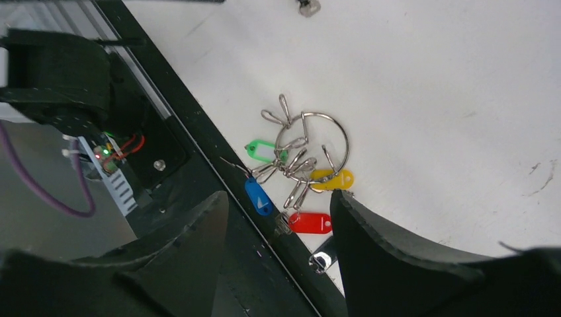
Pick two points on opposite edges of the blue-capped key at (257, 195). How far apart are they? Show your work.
True span ≈ 5.0 cm
Opposite edges: (248, 178), (269, 215)
Span in pixels = √((269 - 248)² + (215 - 178)²) = 43 px
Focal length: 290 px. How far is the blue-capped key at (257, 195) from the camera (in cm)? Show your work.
Distance = focal length · true span / span in pixels = 290 · 5.0 / 43 = 33.7 cm
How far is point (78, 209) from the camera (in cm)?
37.7
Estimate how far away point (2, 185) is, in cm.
40.7
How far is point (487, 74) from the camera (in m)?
0.302
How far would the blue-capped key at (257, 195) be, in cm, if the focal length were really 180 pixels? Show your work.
Distance = focal length · true span / span in pixels = 180 · 5.0 / 43 = 20.9 cm
